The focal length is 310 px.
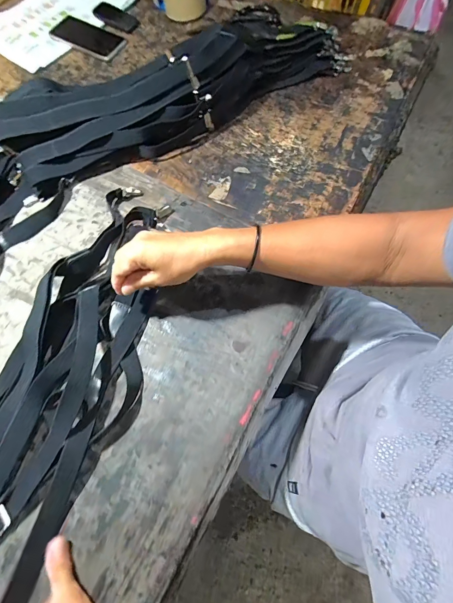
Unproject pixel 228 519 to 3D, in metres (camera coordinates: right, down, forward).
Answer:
(0.006, 0.707, 0.976)

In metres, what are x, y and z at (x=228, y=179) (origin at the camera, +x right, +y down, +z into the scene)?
(0.003, -0.209, 0.543)

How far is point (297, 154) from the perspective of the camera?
56.0 cm

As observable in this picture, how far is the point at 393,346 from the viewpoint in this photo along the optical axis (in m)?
0.502

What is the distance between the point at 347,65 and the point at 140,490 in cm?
80.8

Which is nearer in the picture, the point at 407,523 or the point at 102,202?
the point at 407,523

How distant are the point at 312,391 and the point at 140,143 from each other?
20.03 inches

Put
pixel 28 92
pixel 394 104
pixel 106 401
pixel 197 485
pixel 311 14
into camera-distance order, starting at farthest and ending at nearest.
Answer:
pixel 311 14, pixel 394 104, pixel 28 92, pixel 106 401, pixel 197 485

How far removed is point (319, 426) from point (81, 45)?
2.897ft

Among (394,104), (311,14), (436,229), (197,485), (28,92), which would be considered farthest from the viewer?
(311,14)

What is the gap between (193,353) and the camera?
42.9 centimetres

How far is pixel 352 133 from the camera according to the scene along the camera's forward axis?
0.571m

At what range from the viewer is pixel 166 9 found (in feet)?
2.265

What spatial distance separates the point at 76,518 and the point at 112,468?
64 millimetres

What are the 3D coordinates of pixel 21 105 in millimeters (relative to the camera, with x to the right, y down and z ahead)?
(-315, -300, 474)

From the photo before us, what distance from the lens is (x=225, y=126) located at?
59.2 cm

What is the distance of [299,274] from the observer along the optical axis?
38.5 cm

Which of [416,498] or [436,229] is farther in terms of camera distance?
[436,229]

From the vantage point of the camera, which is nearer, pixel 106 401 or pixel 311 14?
pixel 106 401

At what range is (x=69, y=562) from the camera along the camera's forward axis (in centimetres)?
33.0

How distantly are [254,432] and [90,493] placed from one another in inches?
11.42

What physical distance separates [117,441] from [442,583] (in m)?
0.334

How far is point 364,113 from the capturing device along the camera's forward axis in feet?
1.921
